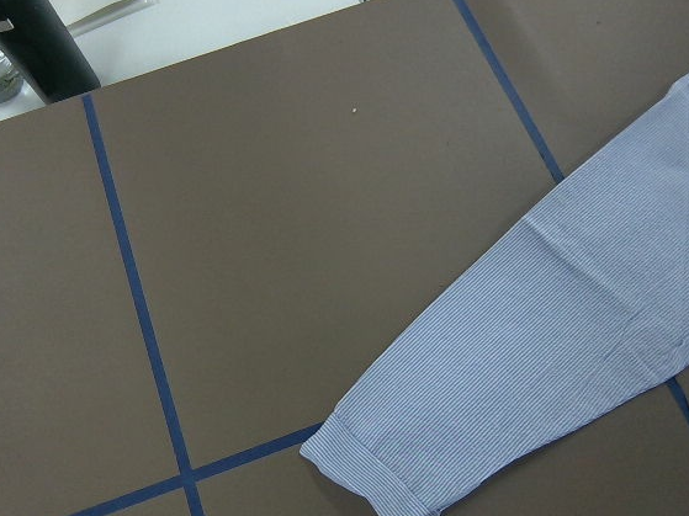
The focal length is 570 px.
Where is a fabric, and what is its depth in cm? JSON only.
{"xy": [587, 307], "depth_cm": 49.5}
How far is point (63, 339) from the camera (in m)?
0.512
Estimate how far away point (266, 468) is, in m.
0.469
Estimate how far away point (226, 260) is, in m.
0.527
